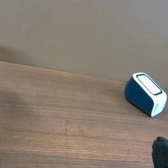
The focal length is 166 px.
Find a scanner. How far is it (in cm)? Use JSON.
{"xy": [146, 93], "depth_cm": 47.4}
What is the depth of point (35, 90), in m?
0.475
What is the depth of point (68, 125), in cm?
37.9
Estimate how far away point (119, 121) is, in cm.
43.7
